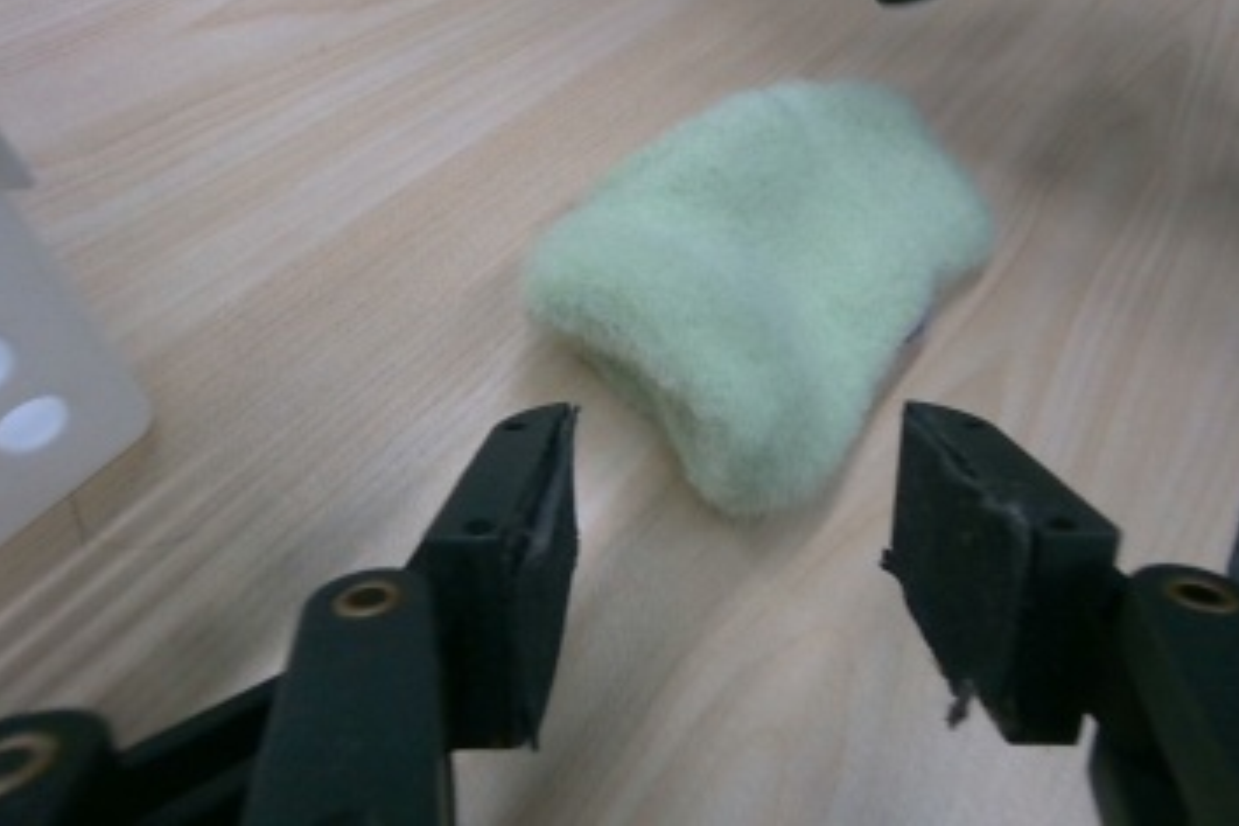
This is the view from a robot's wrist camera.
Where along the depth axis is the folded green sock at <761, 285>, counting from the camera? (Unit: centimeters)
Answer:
It's about 14.0 cm away.
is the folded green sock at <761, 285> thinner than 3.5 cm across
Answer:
No
